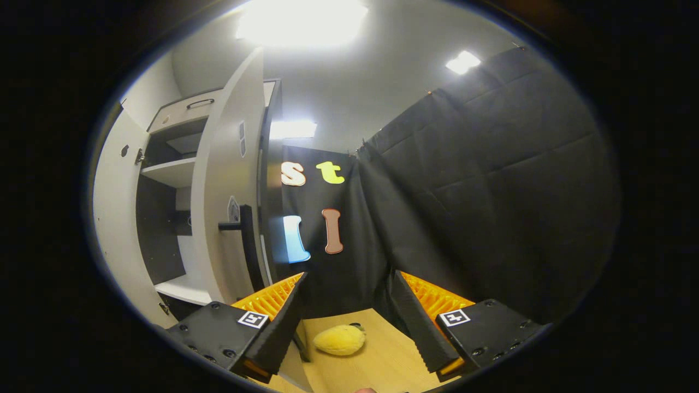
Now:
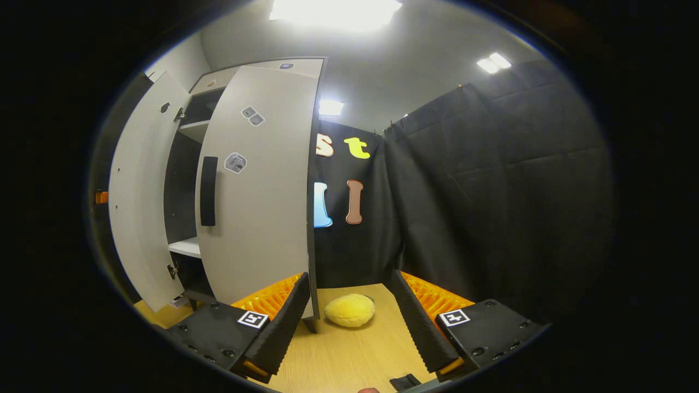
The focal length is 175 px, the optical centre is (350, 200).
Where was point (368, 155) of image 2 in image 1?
[342, 179]
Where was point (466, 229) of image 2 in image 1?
[454, 246]
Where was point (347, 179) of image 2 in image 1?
[322, 208]
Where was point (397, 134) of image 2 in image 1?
[370, 153]
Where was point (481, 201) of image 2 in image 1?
[467, 215]
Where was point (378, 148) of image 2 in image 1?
[352, 170]
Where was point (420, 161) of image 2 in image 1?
[396, 179]
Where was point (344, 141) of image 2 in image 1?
[317, 166]
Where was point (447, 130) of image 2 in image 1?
[421, 143]
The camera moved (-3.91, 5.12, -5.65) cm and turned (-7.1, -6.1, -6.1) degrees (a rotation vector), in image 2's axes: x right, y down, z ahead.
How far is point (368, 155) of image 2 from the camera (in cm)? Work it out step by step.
In image 1: (342, 179)
Lens distortion: too large to triangulate
Depth by eye ~ 125.7 cm
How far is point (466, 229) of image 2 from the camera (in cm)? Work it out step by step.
In image 1: (454, 246)
Lens distortion: too large to triangulate
Depth by eye ~ 72.5 cm
